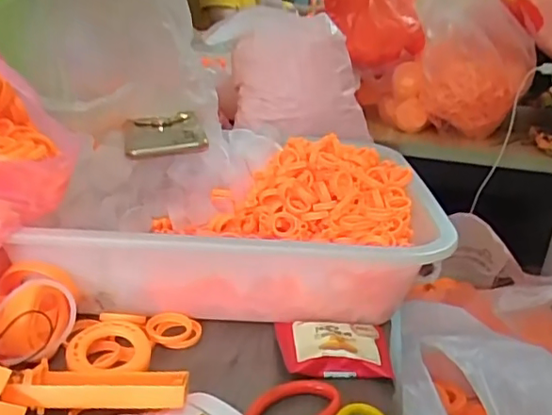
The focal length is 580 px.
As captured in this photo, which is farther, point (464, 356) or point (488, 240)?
point (488, 240)

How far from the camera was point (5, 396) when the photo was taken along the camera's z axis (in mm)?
346

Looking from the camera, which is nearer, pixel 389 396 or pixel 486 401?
pixel 389 396

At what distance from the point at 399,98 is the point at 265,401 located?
2.538 ft

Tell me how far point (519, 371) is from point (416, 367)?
0.097 meters

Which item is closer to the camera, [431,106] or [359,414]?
[359,414]

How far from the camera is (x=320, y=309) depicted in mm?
459

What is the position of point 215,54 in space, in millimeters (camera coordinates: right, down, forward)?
(-115, -290, 1095)

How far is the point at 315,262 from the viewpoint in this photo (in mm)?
420

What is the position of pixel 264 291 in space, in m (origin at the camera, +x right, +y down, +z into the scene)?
(-0.009, 0.065, 0.448)

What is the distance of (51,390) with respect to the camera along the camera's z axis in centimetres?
35.3

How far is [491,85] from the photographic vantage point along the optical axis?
102.5cm

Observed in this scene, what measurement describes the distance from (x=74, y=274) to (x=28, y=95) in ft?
0.577

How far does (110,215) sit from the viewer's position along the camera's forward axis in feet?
1.814

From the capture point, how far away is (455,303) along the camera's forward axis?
808 millimetres

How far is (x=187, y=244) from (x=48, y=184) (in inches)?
4.69

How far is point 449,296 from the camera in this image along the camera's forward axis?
0.825m

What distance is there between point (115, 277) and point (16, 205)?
0.288 feet

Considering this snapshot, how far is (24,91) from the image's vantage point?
19.97 inches

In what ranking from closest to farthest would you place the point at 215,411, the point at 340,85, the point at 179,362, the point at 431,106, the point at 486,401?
1. the point at 215,411
2. the point at 179,362
3. the point at 486,401
4. the point at 340,85
5. the point at 431,106

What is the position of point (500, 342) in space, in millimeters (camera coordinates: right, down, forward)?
(236, 142, 607)

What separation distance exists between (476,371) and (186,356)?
0.290 meters

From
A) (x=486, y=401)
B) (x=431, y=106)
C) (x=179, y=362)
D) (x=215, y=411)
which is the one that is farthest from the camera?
(x=431, y=106)
